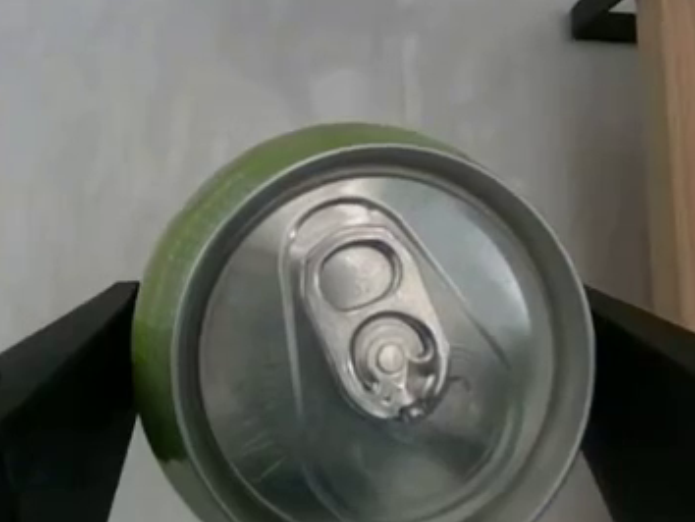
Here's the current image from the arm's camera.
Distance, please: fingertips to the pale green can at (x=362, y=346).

2.4 cm.

